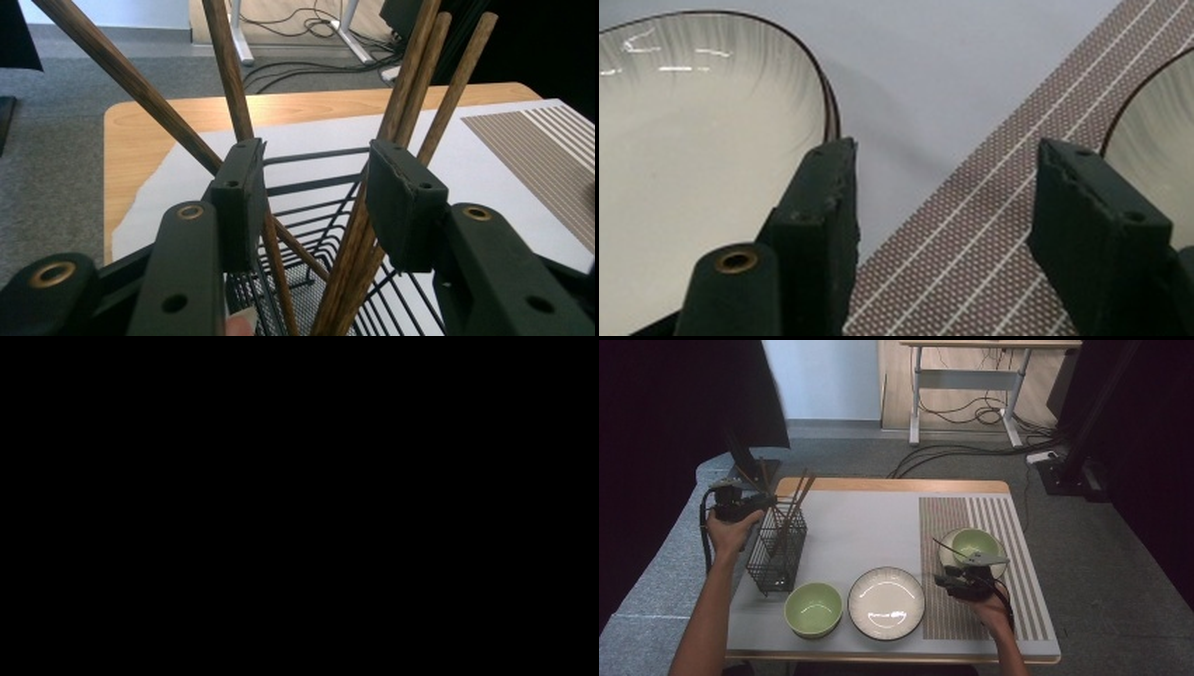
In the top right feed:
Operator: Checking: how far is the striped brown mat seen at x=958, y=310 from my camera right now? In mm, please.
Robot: 159 mm.
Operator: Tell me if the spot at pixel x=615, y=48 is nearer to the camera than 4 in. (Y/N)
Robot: N.
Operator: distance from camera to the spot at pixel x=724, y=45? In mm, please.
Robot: 227 mm.
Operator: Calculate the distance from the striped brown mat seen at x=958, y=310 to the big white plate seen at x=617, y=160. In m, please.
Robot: 0.161 m.
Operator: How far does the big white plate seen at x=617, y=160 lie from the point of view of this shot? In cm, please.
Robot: 21.6 cm.
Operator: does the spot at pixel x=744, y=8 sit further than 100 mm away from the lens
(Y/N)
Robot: Y.
